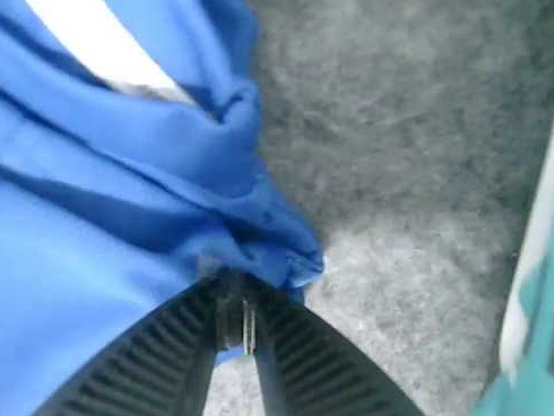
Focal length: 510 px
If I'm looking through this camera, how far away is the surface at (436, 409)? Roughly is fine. About 0.15 m.
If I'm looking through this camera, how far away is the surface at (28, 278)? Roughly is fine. About 0.13 m.
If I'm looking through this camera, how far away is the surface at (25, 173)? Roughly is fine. About 0.12 m.
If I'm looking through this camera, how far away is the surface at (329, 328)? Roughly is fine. About 0.11 m.
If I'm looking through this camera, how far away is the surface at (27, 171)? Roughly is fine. About 0.12 m.
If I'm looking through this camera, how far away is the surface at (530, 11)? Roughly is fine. About 0.11 m.
